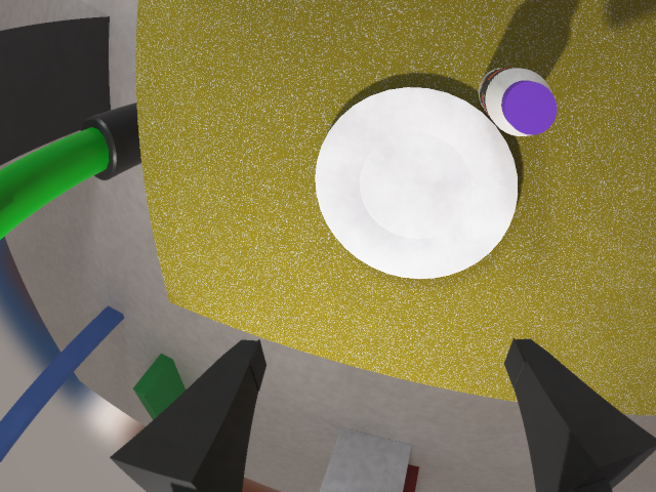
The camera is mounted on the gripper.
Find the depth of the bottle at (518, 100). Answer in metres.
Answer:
0.149 m.
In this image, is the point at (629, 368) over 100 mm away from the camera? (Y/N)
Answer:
Y.
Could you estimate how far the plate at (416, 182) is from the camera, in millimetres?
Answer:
284 mm.
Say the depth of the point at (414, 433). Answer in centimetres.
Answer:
192.9 cm.
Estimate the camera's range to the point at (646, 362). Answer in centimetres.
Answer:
28.6 cm.
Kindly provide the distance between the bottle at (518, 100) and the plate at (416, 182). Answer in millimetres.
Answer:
138 mm.
